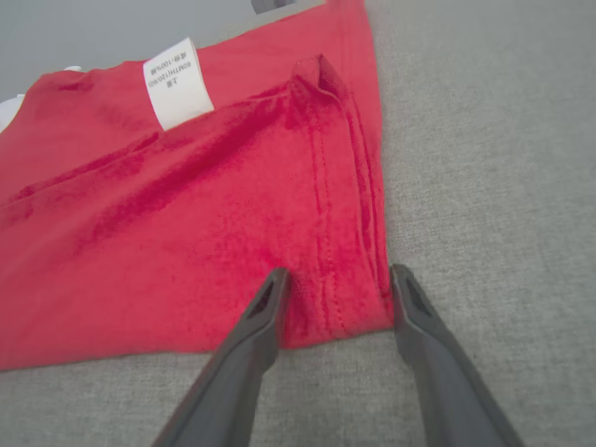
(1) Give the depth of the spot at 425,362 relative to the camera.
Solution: Around 7 cm.
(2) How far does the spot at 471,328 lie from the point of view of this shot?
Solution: About 8 cm from the camera.
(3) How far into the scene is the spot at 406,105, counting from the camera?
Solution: 14 cm from the camera.
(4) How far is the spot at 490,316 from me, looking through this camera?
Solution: 8 cm.
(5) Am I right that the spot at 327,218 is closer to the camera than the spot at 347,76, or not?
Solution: Yes
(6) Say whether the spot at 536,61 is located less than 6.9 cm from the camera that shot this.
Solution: No
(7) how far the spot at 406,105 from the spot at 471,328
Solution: I'd say 10 cm.
